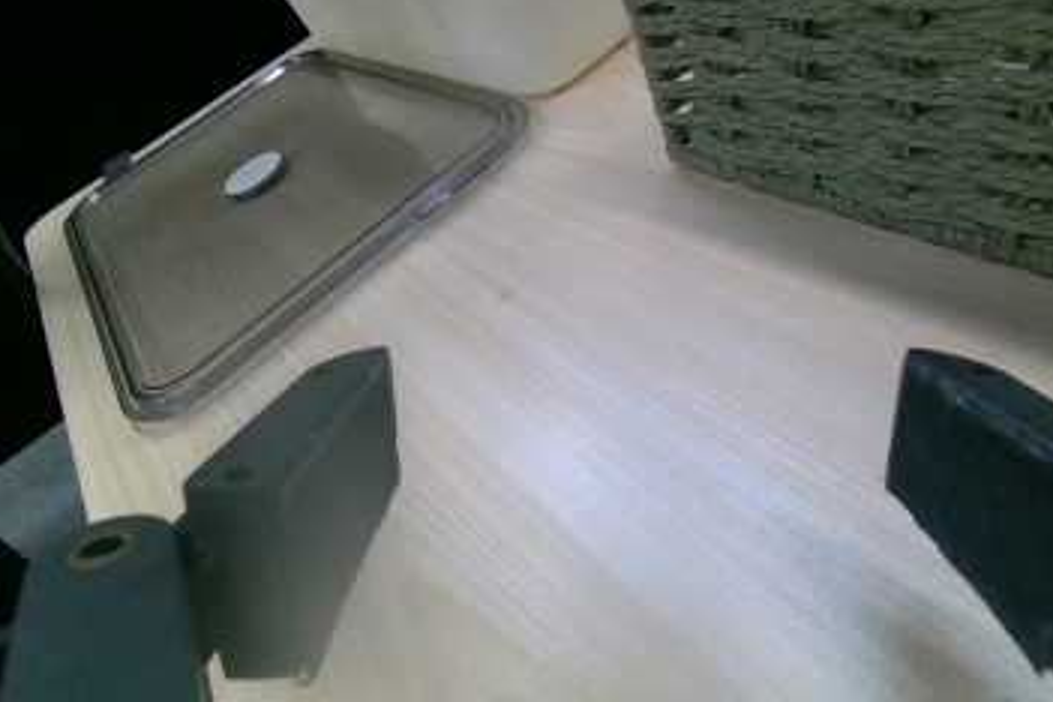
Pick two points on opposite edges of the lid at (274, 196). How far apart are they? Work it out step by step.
True size ≈ 20.2 cm
Edge pixels: (100, 331), (428, 78)
Size in pixels = √((428 - 100)² + (331 - 78)²) = 414 px
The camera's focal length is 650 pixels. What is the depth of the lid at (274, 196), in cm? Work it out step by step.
Depth = focal length · true size / size in pixels = 650 · 20.2 / 414 = 31.7 cm
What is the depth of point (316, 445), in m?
0.073
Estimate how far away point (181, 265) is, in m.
0.320
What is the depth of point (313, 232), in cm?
29.6
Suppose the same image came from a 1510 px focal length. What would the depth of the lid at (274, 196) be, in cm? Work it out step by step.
Depth = focal length · true size / size in pixels = 1510 · 20.2 / 414 = 73.7 cm
